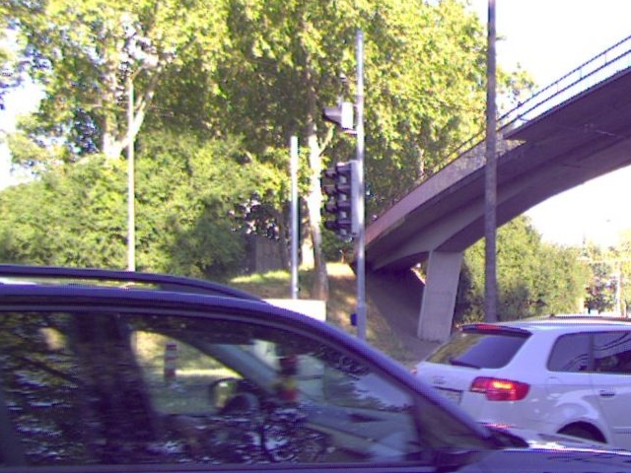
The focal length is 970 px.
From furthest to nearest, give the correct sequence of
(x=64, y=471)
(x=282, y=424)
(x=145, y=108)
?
(x=145, y=108) → (x=282, y=424) → (x=64, y=471)

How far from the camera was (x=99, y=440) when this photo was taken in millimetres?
2459

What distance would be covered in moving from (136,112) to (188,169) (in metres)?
3.38

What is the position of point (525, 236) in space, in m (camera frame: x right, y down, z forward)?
(11.34, -0.11, 51.57)

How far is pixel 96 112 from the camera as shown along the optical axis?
149ft

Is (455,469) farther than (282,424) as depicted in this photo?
No

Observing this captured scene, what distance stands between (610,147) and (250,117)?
1051 inches

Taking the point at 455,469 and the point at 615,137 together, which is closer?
the point at 455,469

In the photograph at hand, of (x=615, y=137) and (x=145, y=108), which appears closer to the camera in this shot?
(x=615, y=137)

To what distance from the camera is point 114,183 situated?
38.7 m

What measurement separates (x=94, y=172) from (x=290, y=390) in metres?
37.4

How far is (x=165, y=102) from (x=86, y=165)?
815 cm

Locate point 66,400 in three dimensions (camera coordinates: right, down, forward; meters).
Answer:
(-0.62, 0.41, 2.61)

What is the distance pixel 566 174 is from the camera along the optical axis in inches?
1204

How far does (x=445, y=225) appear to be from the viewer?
40224 millimetres

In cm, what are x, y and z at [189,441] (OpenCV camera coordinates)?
(-47, 77, 387)

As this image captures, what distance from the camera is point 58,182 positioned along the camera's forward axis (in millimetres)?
39855

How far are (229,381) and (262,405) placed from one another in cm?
16

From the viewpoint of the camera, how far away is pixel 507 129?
2687 cm

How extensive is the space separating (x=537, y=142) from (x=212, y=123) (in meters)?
22.8

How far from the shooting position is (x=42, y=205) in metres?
38.8

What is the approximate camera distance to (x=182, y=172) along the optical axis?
1655 inches

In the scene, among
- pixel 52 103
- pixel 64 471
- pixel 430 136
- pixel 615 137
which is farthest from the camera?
pixel 430 136
